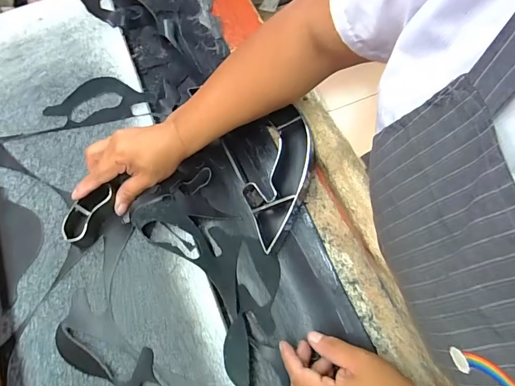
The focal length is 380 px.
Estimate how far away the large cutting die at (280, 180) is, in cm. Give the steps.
Opposite edges: (232, 131), (277, 249)
Physical size ~ 16.1 cm
Apparent size = sqrt((277 - 232)**2 + (249 - 131)**2) = 126 px
Depth = focal length * physical size / apparent size = 380 * 16.1 / 126 = 48.6 cm
